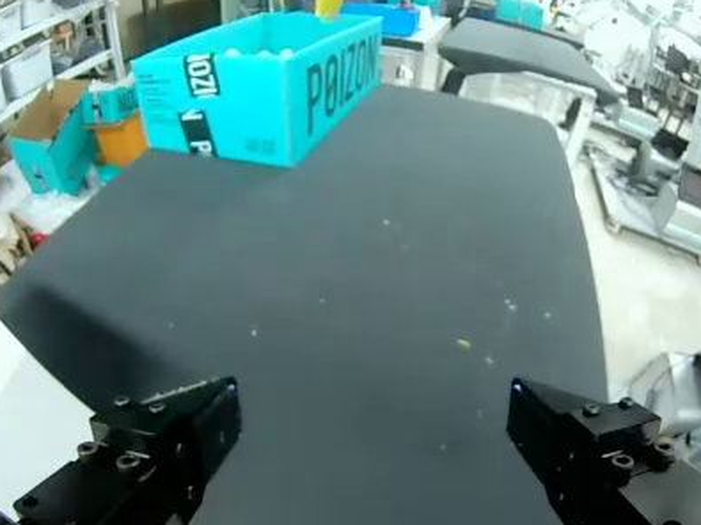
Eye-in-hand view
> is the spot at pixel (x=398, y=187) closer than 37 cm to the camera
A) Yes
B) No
B) No
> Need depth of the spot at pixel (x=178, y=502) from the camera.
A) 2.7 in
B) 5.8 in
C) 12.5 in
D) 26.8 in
A) 2.7 in
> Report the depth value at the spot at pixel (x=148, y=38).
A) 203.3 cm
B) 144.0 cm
A) 203.3 cm
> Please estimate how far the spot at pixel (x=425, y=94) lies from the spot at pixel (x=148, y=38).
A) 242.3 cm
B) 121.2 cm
A) 242.3 cm
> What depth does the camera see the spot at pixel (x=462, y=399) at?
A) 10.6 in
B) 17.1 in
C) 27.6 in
A) 10.6 in
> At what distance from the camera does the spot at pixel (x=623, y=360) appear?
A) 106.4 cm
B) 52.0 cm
A) 106.4 cm
